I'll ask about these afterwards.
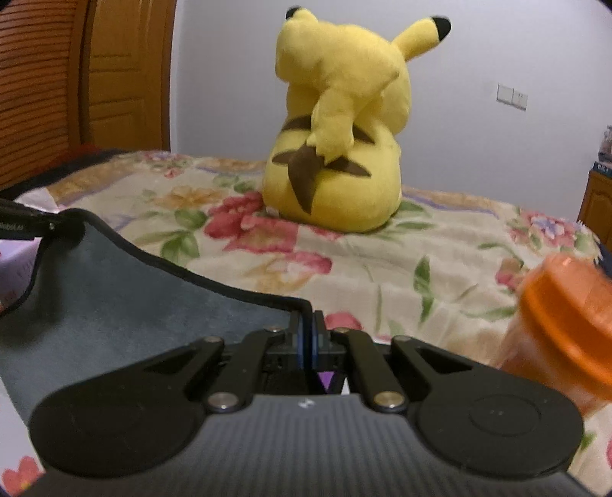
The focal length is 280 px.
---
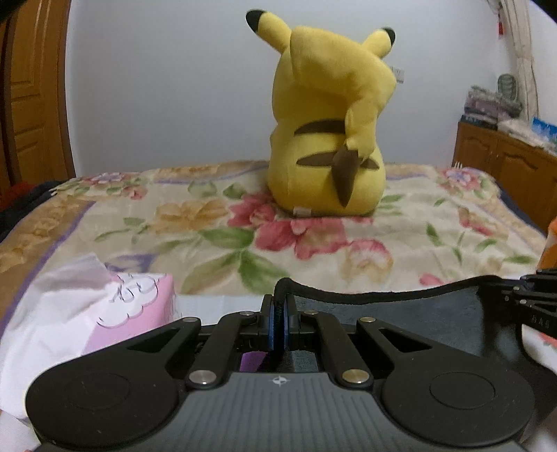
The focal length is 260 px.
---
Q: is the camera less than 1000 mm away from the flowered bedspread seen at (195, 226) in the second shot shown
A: yes
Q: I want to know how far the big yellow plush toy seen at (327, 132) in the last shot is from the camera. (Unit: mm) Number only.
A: 406
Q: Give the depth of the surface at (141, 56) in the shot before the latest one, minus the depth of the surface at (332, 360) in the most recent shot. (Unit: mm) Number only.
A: 1071
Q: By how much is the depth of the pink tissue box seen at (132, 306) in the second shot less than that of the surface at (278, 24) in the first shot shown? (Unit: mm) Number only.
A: 988
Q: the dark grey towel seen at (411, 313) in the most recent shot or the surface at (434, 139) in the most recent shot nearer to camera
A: dark grey towel seen at (411, 313) in the most recent shot
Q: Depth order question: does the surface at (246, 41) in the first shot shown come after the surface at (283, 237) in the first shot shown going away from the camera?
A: yes
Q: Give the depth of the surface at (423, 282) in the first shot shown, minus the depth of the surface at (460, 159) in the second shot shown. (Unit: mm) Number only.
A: -1082
